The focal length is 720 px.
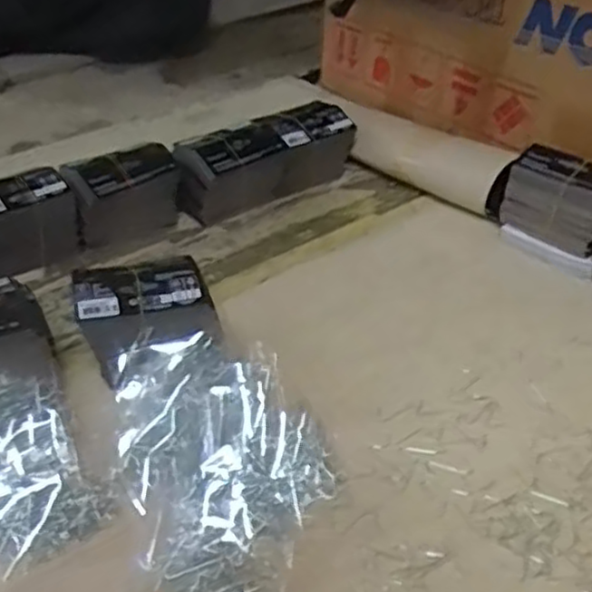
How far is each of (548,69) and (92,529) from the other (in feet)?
2.188

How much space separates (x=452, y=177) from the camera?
2.681 feet

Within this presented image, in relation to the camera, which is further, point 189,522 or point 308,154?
point 308,154

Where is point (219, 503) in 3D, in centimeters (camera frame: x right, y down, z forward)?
(-4.9, 13.4, 46.3)

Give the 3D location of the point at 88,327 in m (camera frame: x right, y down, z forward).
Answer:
(-0.155, 0.024, 0.532)

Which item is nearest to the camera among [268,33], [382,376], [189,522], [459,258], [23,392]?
[189,522]

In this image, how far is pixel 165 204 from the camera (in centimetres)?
73.1

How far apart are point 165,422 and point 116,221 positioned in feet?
0.939

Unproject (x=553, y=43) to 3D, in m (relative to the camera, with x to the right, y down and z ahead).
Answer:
(0.273, -0.269, 0.795)

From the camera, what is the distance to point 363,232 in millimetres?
772

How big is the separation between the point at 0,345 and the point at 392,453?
0.293m

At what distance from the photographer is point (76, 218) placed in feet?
2.274

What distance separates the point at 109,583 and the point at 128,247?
374 millimetres

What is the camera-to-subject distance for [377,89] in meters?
1.021

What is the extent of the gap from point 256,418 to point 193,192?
311 millimetres

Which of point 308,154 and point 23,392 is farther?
point 308,154

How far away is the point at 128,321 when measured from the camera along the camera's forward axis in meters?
0.538

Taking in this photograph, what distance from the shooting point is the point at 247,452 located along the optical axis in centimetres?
48.7

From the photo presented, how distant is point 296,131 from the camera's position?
0.794m

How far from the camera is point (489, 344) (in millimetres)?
630

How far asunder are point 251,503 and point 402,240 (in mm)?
368

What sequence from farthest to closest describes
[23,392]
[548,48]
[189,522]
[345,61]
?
1. [345,61]
2. [548,48]
3. [23,392]
4. [189,522]

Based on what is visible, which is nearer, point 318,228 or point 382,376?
point 382,376
